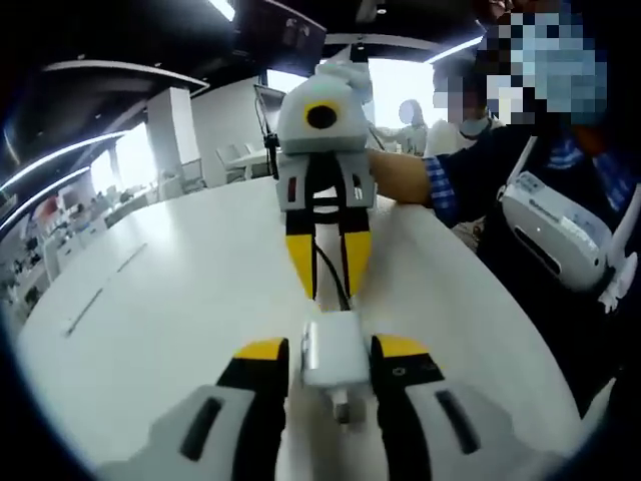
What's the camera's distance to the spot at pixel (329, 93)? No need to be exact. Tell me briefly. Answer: Depth: 135 mm.
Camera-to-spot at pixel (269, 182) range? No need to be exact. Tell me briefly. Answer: 632 mm from the camera.
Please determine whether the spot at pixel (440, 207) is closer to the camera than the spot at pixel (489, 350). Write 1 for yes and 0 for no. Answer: 0
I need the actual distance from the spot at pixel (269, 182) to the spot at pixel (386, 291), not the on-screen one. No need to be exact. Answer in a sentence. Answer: I'd say 556 mm.
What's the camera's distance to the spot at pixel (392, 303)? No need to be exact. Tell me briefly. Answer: 163 mm from the camera.
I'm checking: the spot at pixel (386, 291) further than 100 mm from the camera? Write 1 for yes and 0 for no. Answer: 1
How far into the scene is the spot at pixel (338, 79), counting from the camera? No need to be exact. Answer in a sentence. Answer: It's about 138 mm away.
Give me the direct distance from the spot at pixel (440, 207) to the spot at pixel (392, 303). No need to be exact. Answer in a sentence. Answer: I'd say 223 mm.
